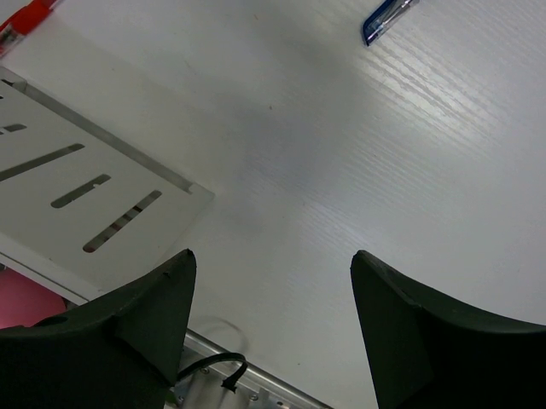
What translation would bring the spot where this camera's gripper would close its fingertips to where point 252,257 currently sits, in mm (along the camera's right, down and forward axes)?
(-20, 22, 146)

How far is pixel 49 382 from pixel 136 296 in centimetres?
3.7

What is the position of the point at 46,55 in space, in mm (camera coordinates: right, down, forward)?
(-172, -113, 245)

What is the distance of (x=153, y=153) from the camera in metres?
0.266

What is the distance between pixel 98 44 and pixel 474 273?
332 millimetres

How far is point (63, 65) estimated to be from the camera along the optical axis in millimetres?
246

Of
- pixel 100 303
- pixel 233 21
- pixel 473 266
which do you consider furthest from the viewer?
pixel 473 266

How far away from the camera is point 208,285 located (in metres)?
0.317

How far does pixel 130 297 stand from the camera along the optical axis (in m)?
0.091

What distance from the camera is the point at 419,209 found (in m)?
0.250

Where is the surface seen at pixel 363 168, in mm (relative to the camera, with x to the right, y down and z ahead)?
(61, -29, 243)

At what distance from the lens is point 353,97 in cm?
22.4

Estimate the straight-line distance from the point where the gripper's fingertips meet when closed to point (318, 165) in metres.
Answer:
0.117

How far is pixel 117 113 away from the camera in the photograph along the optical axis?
25.6 centimetres

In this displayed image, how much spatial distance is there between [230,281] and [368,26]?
0.757ft

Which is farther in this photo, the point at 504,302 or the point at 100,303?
the point at 504,302

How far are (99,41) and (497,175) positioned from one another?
0.294 meters

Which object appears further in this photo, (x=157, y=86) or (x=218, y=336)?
(x=218, y=336)

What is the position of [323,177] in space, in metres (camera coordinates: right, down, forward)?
(0.033, -0.023, 0.252)

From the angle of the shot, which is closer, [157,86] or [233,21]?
[233,21]

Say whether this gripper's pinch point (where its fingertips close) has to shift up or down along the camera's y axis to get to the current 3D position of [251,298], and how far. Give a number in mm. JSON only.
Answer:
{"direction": "down", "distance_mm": 63}

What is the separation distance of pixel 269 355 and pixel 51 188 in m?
0.255

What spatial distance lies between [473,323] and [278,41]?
202mm

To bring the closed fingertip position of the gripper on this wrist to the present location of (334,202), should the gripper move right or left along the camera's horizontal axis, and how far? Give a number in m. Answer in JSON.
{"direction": "right", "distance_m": 0.046}

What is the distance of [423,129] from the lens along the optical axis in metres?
0.225

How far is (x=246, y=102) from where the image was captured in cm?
23.7

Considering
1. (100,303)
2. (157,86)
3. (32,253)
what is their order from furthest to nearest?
1. (157,86)
2. (32,253)
3. (100,303)
